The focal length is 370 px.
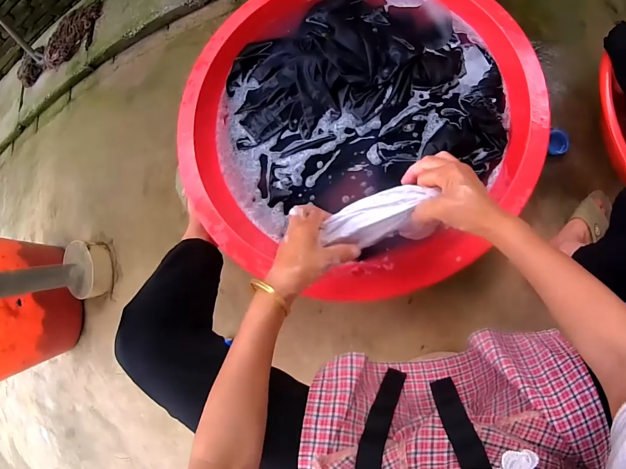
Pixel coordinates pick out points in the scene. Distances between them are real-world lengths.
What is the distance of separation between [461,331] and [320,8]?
783mm

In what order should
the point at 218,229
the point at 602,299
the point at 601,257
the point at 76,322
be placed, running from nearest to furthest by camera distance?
1. the point at 602,299
2. the point at 601,257
3. the point at 218,229
4. the point at 76,322

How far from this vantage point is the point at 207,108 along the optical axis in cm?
71.3

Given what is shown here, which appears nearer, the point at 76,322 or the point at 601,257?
the point at 601,257

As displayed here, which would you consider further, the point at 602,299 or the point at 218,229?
the point at 218,229

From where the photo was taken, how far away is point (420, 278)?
1.905ft

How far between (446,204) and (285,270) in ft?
0.63

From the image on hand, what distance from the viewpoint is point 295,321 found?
0.81 m

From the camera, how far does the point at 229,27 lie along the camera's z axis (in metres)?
0.70

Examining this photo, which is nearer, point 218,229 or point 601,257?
point 601,257

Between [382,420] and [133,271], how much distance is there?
2.560 ft

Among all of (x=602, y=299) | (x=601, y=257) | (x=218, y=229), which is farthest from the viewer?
(x=218, y=229)

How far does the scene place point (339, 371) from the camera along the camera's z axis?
1.521ft

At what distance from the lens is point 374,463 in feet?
1.16

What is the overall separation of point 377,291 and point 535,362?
0.28 meters

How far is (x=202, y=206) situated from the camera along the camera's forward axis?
66.9cm

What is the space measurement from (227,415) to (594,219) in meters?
0.77

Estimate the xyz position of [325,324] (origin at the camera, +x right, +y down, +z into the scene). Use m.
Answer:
(0.024, 0.197, 0.790)

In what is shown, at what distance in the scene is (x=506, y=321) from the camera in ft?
2.14

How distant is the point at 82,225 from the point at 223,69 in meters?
0.70

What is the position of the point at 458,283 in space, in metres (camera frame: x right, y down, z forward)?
(0.296, 0.100, 0.700)

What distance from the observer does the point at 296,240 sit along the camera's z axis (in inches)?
17.12

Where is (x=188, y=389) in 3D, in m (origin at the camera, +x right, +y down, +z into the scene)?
(-0.165, 0.187, 0.413)
